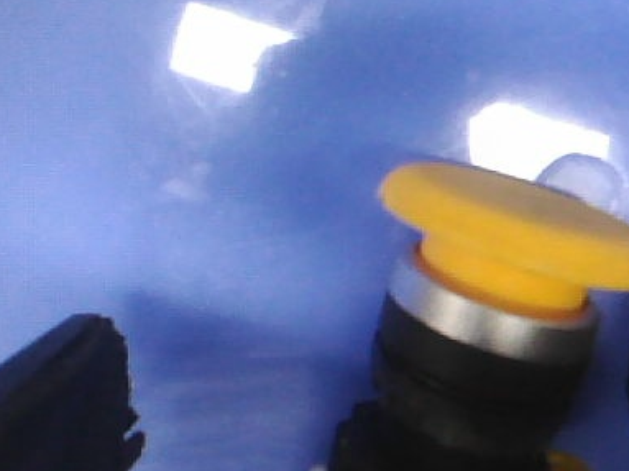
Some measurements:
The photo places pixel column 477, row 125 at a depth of 129 millimetres.
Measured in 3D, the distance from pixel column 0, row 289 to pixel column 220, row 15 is 59 millimetres.
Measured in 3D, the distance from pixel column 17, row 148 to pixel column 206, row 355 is 47 millimetres.
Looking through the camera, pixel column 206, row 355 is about 141 millimetres away.
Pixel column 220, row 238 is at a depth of 138 millimetres.
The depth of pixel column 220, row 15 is 131 millimetres.
